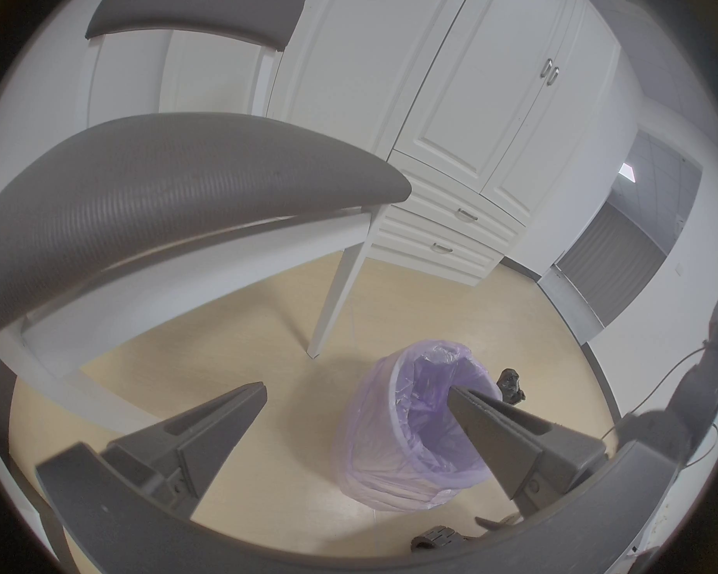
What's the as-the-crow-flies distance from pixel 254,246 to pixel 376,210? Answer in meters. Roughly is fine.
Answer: 0.15
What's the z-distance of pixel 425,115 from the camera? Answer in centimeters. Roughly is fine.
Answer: 49
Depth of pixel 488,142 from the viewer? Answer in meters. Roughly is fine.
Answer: 0.55
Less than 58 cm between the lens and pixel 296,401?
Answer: Yes.
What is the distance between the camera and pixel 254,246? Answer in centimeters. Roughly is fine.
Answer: 12
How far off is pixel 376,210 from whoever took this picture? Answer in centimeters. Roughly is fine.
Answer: 23
